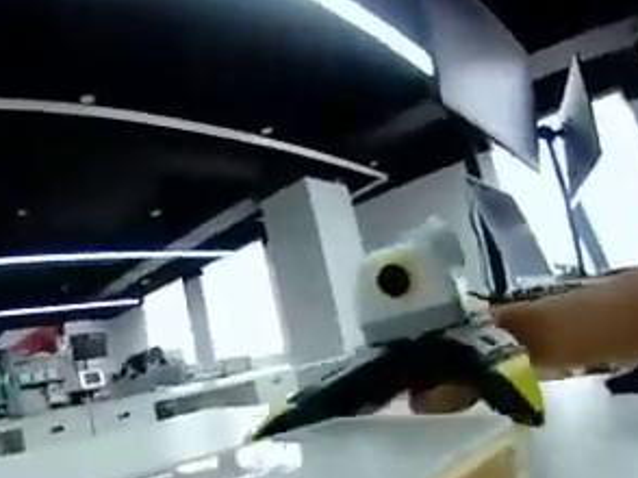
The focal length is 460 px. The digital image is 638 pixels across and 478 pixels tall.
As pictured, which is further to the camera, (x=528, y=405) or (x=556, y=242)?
(x=556, y=242)

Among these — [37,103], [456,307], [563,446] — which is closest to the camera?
[456,307]

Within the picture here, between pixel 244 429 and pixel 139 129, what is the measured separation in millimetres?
3094

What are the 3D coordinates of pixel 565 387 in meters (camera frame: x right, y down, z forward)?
(0.377, 0.191, 0.584)

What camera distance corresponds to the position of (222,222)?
18.517ft

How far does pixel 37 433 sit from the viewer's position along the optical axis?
1.87m

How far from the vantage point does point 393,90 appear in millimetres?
3891

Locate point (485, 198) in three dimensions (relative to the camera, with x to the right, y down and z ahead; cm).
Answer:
(34.9, -9.7, 91.8)

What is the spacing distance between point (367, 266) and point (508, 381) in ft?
0.46

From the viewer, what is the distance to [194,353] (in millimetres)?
5574

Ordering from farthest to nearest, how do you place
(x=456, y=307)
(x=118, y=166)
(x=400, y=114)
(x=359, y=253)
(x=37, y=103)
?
(x=359, y=253)
(x=400, y=114)
(x=118, y=166)
(x=37, y=103)
(x=456, y=307)

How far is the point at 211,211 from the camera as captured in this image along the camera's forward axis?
5289 millimetres

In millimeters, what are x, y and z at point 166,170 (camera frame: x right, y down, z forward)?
(-1383, -673, 4070)

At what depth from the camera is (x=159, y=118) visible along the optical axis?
3180 millimetres

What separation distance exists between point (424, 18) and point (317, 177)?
14.476ft

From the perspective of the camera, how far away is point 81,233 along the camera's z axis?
4600 mm

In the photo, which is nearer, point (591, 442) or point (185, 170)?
point (591, 442)

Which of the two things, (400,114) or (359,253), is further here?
(359,253)

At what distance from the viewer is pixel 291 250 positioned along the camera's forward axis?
5046mm

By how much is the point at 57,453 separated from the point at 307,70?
3126 millimetres

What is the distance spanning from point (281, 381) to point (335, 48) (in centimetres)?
249.6

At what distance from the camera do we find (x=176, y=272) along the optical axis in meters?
5.84

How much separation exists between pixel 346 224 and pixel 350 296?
85.1 cm
